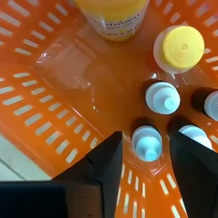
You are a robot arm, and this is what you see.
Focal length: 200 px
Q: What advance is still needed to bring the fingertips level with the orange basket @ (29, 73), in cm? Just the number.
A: 3.3
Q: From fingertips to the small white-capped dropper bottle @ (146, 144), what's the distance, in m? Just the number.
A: 0.006
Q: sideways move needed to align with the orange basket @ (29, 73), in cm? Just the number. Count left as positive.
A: 7.8
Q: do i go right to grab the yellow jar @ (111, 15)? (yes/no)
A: No.
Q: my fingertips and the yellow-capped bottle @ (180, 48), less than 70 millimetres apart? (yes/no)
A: Yes.
